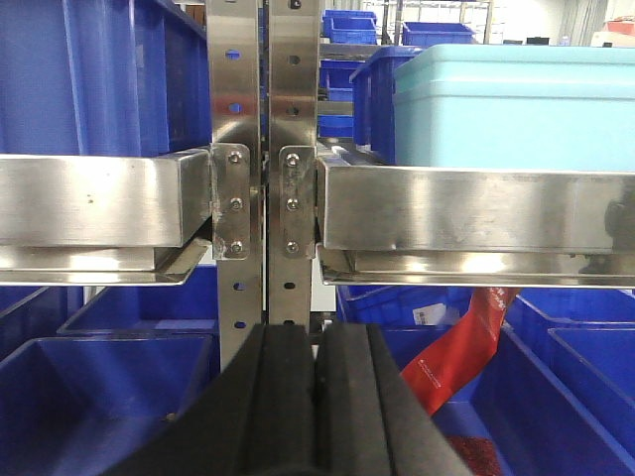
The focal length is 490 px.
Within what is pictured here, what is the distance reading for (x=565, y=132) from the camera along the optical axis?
1.471 ft

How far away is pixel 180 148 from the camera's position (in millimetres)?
606

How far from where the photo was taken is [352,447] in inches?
2.88

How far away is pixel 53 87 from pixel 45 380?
76.0cm

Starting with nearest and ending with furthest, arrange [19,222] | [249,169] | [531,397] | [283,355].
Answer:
[283,355] < [19,222] < [249,169] < [531,397]

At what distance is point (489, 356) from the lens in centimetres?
94.7

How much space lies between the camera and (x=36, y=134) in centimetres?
42.4

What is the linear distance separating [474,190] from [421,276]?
3.60 inches

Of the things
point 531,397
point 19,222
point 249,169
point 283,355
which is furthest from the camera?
point 531,397

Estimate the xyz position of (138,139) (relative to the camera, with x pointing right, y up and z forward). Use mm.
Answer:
(-154, 73, 458)

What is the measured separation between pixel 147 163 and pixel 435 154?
10.06 inches

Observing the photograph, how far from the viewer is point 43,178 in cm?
35.3

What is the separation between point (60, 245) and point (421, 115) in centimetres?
34.9

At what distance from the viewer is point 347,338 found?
0.103 m

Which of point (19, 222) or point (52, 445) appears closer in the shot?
point (19, 222)

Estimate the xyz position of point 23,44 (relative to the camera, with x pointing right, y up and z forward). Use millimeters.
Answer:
(-230, 143, 406)

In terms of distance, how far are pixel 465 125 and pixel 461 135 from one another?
0.033 ft

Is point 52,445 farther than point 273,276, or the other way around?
point 52,445

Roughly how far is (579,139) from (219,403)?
46.4 centimetres

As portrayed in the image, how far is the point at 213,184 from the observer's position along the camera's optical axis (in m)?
0.462

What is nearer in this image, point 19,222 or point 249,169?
point 19,222

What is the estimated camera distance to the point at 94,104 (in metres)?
0.419

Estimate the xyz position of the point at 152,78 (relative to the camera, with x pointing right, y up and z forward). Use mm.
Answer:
(-154, 141, 499)
